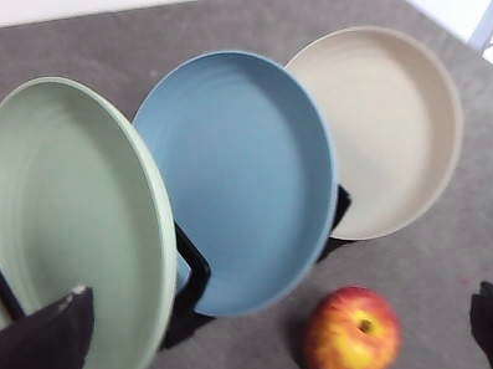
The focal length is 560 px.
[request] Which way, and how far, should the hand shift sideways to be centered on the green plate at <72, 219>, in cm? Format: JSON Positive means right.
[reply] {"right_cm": -14.2}
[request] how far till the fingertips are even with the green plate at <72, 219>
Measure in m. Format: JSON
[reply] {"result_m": 0.231}
